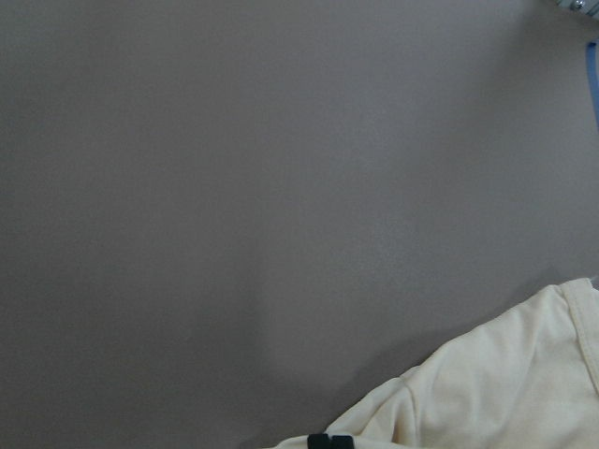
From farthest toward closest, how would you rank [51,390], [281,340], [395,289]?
[395,289]
[281,340]
[51,390]

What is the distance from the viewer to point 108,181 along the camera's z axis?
0.659 ft

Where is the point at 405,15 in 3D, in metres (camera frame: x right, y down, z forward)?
(0.073, -0.147, 0.302)

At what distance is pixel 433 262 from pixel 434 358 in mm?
52

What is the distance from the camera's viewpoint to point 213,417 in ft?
0.58

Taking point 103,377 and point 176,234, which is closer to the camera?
point 103,377

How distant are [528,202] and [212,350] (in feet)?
0.69

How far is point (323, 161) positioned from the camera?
239 millimetres

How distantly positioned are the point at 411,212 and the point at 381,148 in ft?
0.14

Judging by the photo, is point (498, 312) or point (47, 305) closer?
point (47, 305)

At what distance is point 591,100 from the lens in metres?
0.33

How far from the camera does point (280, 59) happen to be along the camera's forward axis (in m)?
0.26

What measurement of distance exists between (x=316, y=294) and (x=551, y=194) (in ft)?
0.58

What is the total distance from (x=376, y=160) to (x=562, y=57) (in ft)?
0.67

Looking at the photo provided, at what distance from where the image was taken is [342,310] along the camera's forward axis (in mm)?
211

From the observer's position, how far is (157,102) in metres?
0.22

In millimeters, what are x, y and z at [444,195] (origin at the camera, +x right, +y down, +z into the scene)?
(84, -18, 254)

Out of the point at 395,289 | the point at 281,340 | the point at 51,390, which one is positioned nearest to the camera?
the point at 51,390

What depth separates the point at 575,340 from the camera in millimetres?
236

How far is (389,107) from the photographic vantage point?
267mm

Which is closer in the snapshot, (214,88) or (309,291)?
(309,291)

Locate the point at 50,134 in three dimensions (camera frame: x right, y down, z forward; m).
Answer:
(-0.116, -0.043, 0.201)

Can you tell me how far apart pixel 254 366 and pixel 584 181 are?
9.96 inches
